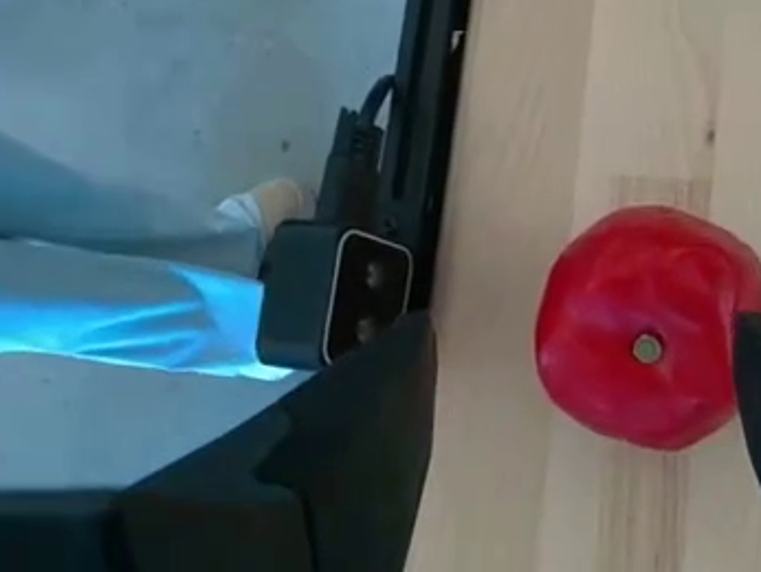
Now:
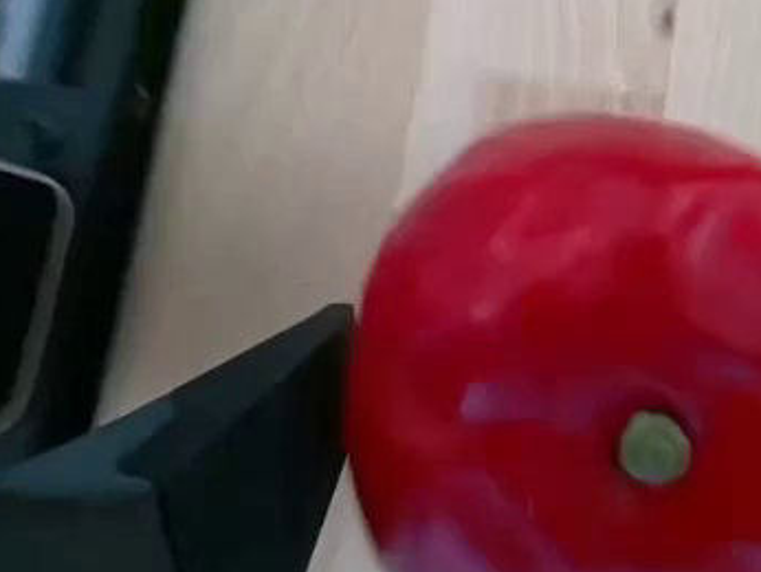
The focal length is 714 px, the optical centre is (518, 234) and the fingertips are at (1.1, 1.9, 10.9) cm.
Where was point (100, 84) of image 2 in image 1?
[414, 199]
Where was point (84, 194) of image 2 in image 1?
[414, 253]
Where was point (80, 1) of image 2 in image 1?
[402, 158]
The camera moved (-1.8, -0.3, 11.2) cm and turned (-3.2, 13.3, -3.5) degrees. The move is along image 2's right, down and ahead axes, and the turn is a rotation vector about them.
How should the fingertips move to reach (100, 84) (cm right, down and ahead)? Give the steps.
In image 1: (414, 199)
Lens distortion: small
Corrected for the turn = (414, 199) rotated by (3.2, -13.3, 3.5) degrees = (238, 143)
Shift in x = 238 − 100 = 138 px
Pixels from centre = 238 − 518 = -280 px
Depth = (focal length × move right − pixels from centre × move ahead) ÷ shift = (714 × (-1.8) − (-280) × 11.2) ÷ 138 = (-1285.2 − (-3136)) ÷ 138 = 1850.8 ÷ 138 = 13.4 cm
Right of the camera ≈ -8.0 cm
Down from the camera ≈ -2.8 cm
Offset = (right, down, depth) − fingertips = (-8.0, -2.8, 13.4) − (1.1, 1.9, 10.9) = (-9.1, -4.7, 2.5) cm
Between the fingers? no
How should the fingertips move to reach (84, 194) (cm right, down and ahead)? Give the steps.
In image 1: (414, 253)
Lens distortion: small
Corrected for the turn = (414, 253) rotated by (3.2, -13.3, 3.5) degrees = (236, 201)
Shift in x = 236 − 84 = 152 px
Pixels from centre = 236 − 518 = -282 px
Depth = (focal length × move right − pixels from centre × move ahead) ÷ shift = (714 × (-1.8) − (-282) × 11.2) ÷ 152 = (-1285.2 − (-3158.4)) ÷ 152 = 1873.2 ÷ 152 = 12.3 cm
Right of the camera = (x − centre x) × depth ÷ focal length = (84 − 518) × 12.3 ÷ 714 = -7.5 cm
Down from the camera = (y − centre y) × depth ÷ focal length = (194 − 234) × 12.3 ÷ 714 = -0.7 cm
Offset = (right, down, depth) − fingertips = (-7.5, -0.7, 12.3) − (1.1, 1.9, 10.9) = (-8.6, -2.6, 1.4) cm
Between the fingers? no
